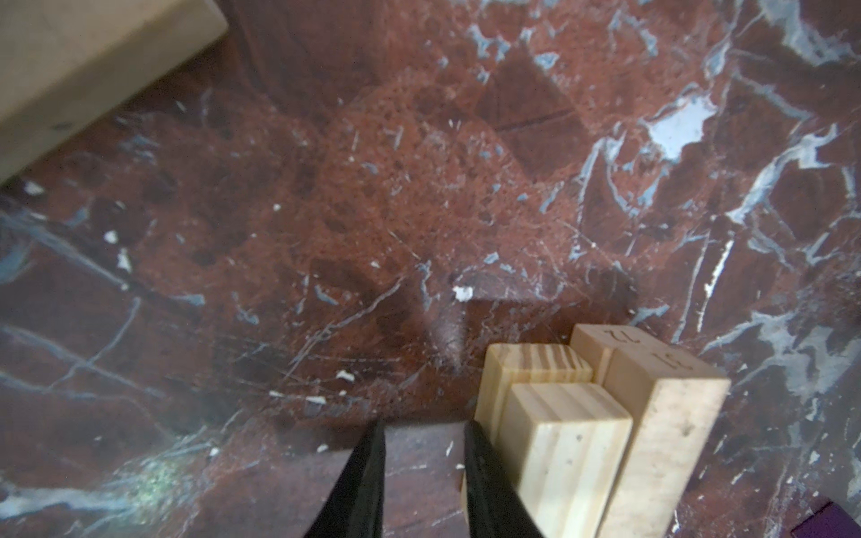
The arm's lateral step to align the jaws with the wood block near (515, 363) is 1 inch right.
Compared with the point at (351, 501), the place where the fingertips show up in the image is higher.
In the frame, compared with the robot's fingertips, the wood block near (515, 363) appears higher.
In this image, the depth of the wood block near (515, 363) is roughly 3 inches.
